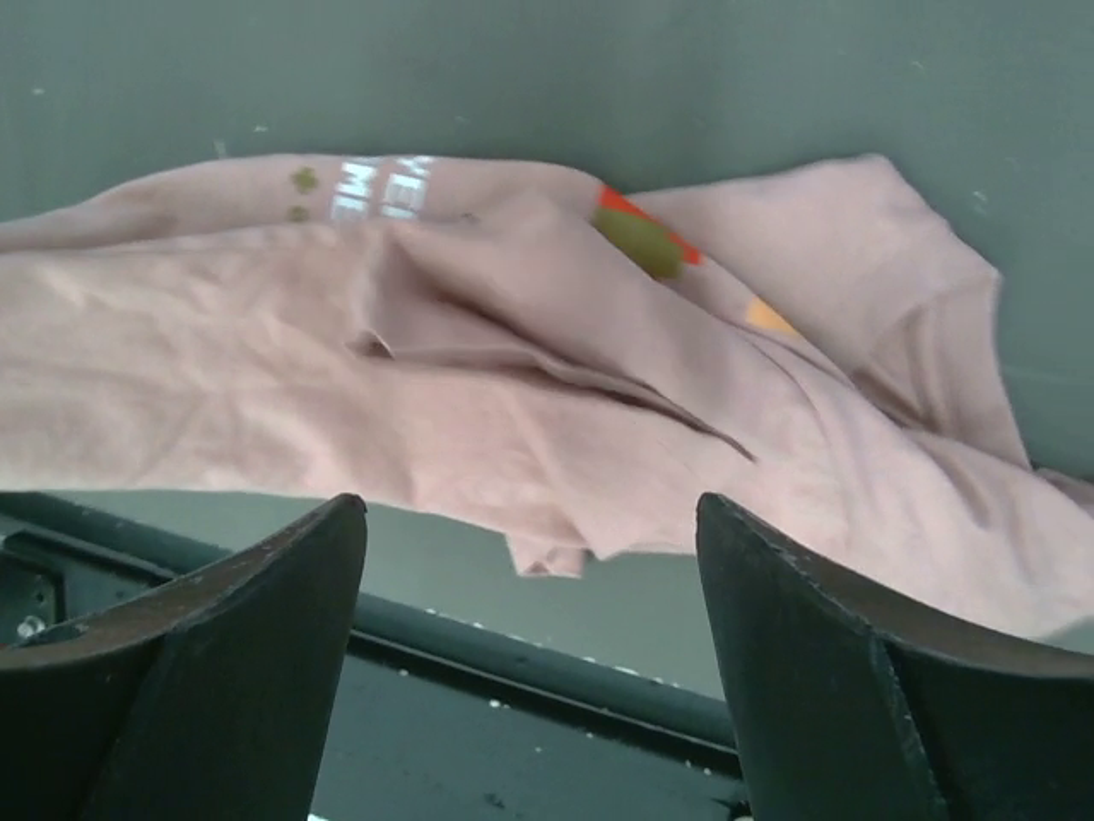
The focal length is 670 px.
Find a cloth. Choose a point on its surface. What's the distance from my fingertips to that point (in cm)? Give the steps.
Where the fingertips would meet: at (530, 507), depth ≈ 14.9 cm
Cloth: at (534, 354), depth ≈ 24.1 cm
Forward = object depth - fingertip depth = 24.1 - 14.9 = 9.2 cm
Right of the fingertips ≈ -0.1 cm
Down from the fingertips ≈ -4.2 cm
Total distance = sqrt(forward^2 + right^2 + down^2) = sqrt(9.2^2 + (-0.1)^2 + (-4.2)^2) = 10.1 cm
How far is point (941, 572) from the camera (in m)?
0.252
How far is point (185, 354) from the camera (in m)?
0.267
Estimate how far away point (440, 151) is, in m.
0.294
